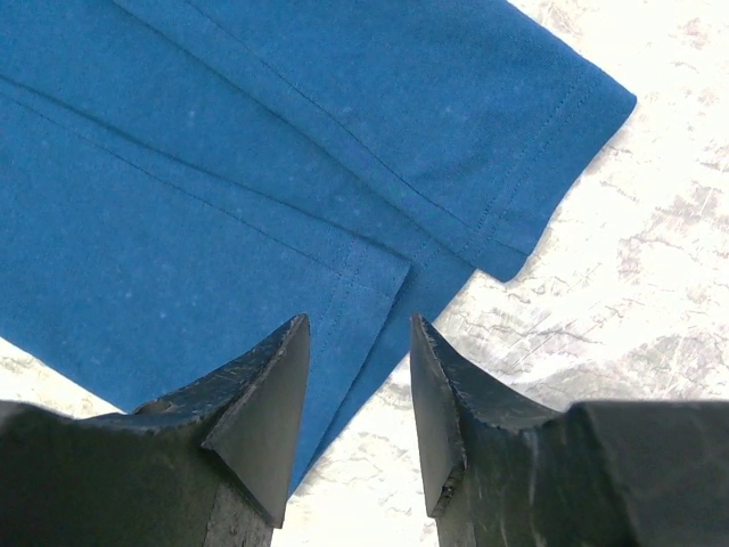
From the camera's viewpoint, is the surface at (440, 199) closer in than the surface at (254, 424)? No.
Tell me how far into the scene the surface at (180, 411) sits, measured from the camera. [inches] 2.9 in.
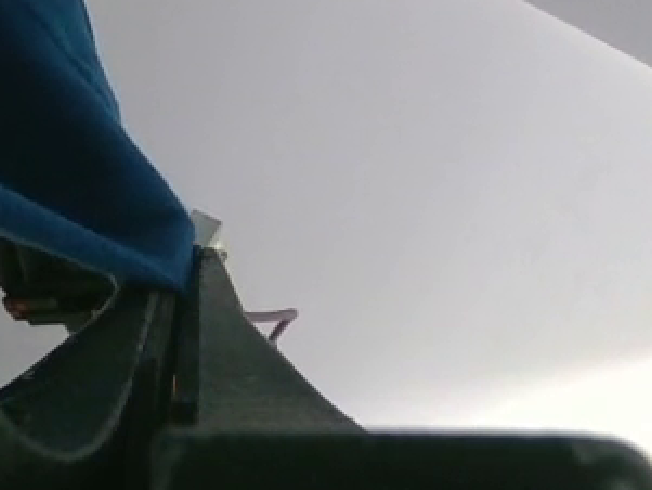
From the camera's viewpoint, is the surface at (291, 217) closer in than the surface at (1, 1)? No.
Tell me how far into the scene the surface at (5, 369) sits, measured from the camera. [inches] 32.6 in.
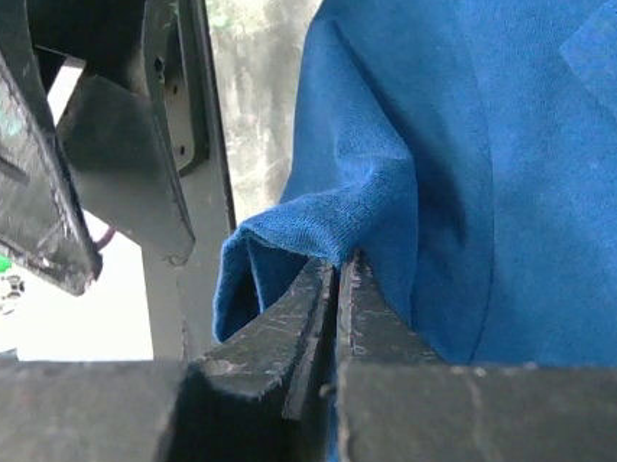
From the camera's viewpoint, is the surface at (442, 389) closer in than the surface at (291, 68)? Yes.
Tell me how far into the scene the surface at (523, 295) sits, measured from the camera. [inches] 6.9 in.
